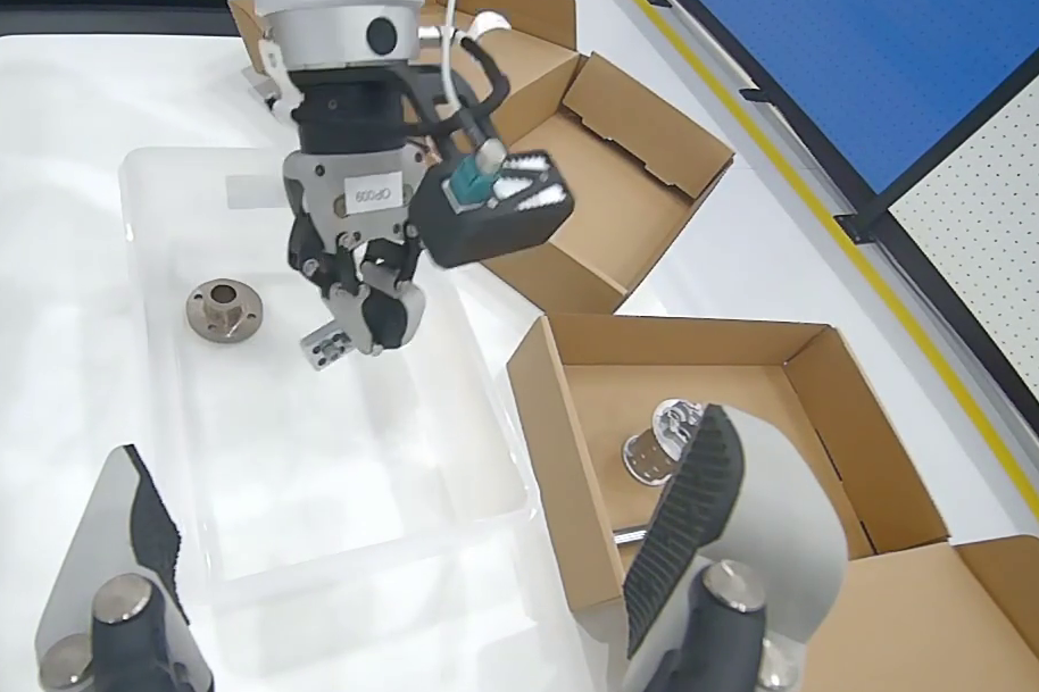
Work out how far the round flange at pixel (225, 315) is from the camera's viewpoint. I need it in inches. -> About 15.4 in.
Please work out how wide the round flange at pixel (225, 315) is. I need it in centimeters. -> About 5.4 cm, judging by the image.
